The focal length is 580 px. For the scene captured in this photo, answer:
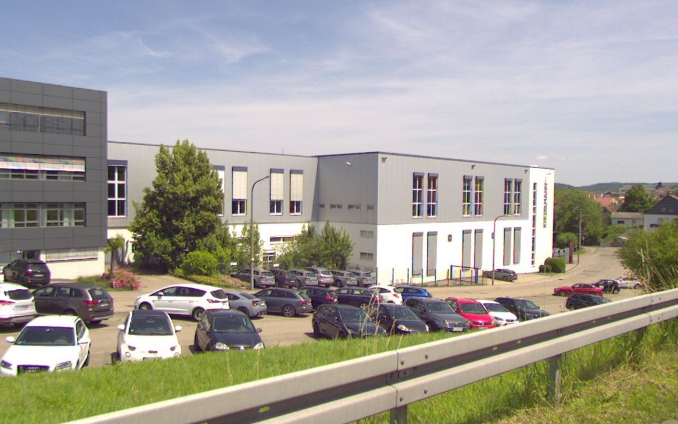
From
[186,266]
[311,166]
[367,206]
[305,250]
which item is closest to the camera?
[186,266]

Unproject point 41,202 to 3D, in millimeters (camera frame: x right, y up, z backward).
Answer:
(-21087, 683, -39438)

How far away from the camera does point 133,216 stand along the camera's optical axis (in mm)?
54478

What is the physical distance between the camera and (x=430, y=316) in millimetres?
26783

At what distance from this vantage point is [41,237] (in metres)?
39.4

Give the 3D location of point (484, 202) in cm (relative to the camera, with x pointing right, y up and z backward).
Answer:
(1998, 123, -8170)

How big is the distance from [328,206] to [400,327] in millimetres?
47254

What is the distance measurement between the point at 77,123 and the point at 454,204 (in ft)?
157

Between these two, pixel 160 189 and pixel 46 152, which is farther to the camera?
pixel 160 189

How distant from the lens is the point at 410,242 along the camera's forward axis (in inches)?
2749

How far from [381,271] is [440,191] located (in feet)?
47.2

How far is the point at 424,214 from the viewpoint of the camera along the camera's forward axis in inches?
2826

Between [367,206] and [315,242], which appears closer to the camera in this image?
[315,242]

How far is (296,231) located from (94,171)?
31.2 m

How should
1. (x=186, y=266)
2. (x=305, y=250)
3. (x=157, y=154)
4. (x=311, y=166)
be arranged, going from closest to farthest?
(x=186, y=266)
(x=157, y=154)
(x=305, y=250)
(x=311, y=166)

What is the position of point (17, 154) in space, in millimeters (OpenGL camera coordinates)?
(-22183, 3806, -38218)

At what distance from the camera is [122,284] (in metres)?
37.6

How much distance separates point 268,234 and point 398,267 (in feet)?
51.7

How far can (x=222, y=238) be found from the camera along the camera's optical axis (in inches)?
2019

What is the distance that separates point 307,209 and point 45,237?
117 ft

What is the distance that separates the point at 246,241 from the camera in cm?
5317

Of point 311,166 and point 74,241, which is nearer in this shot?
point 74,241

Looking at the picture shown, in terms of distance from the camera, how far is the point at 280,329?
85.7 ft
